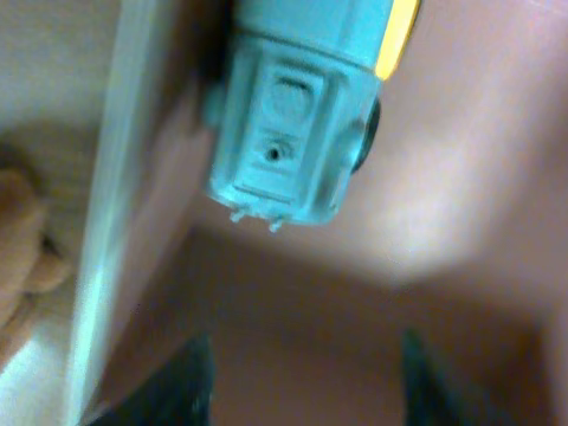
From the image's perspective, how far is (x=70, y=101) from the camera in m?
0.187

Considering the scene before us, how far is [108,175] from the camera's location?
101 millimetres

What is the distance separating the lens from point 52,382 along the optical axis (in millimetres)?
248

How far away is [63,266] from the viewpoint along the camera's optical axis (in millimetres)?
217

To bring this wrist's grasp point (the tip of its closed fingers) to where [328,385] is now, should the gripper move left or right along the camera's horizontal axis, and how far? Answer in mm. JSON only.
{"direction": "right", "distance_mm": 19}

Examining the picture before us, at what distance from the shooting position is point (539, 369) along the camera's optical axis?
7.33 inches

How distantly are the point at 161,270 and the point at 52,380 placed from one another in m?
0.133

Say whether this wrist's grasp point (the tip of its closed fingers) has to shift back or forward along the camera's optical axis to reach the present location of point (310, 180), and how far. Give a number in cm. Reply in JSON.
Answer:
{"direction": "forward", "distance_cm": 2.0}

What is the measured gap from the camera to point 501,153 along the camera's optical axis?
0.170 m

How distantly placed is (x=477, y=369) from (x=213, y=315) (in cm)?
14.8

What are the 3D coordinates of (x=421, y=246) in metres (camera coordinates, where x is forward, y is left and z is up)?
(0.188, -0.068, -0.017)

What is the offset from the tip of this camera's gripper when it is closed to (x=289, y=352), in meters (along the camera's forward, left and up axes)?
(0.114, 0.000, -0.041)

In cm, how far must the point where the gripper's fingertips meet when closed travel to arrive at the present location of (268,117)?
6.3

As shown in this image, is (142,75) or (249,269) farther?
(249,269)

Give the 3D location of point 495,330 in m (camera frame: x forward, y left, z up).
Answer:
(0.198, -0.112, -0.062)

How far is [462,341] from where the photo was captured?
0.202m

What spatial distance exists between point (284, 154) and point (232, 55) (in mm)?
31

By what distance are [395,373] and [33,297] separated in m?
0.213

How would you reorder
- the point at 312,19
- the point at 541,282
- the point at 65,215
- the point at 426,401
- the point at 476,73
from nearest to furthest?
1. the point at 426,401
2. the point at 312,19
3. the point at 476,73
4. the point at 541,282
5. the point at 65,215

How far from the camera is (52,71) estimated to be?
0.183 meters

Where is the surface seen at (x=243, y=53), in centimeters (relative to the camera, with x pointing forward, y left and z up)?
(10.5, 1.1, 4.4)

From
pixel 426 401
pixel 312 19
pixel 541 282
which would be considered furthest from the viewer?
pixel 541 282

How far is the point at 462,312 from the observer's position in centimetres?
19.7

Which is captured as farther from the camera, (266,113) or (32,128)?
(32,128)

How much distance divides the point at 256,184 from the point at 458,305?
139mm

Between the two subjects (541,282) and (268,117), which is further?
(541,282)

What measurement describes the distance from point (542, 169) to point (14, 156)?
25.7 centimetres
